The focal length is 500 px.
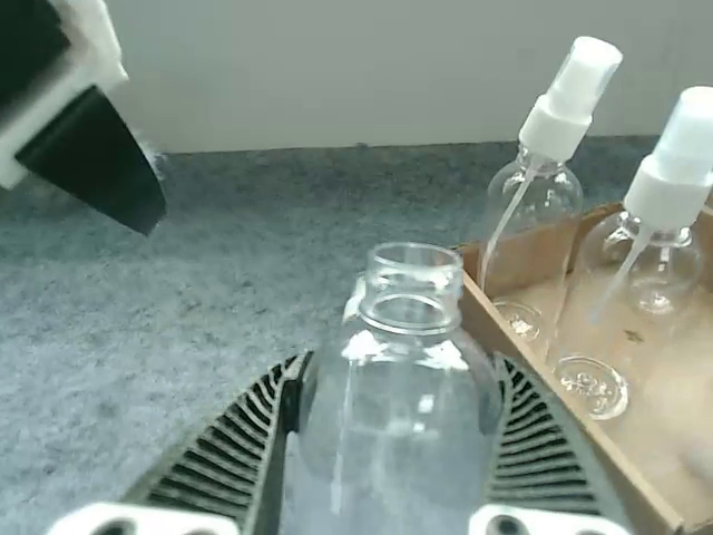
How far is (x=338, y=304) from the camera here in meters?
0.301

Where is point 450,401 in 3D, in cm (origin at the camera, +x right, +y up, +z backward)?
(1.6, -2.7, -10.1)

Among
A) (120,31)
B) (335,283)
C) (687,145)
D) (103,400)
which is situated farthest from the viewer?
(120,31)

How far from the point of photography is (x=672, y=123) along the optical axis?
6.22 inches

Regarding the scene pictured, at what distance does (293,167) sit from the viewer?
1.431 ft

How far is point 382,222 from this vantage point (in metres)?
0.367

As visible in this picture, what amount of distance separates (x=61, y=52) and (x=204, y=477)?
90 mm

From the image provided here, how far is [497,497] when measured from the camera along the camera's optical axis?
0.271ft

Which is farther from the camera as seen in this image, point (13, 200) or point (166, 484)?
point (13, 200)

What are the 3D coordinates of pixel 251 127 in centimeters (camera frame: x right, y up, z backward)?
(-10.7, 12.8, -45.6)

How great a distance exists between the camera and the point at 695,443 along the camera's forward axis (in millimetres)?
220

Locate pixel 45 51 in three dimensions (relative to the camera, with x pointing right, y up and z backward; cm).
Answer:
(-6.6, 4.4, -10.2)

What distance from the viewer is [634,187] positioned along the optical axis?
173mm

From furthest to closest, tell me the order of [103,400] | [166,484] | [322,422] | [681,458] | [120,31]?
[120,31]
[103,400]
[681,458]
[322,422]
[166,484]

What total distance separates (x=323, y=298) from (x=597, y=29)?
30.6 centimetres

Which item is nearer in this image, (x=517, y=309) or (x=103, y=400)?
(x=103, y=400)

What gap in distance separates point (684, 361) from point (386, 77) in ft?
1.004

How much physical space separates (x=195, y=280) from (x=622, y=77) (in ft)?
1.232

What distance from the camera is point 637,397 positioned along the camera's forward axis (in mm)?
238

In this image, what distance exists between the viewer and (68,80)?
0.349 ft

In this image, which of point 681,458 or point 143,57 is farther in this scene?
point 143,57

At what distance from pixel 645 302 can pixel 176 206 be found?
1.099ft
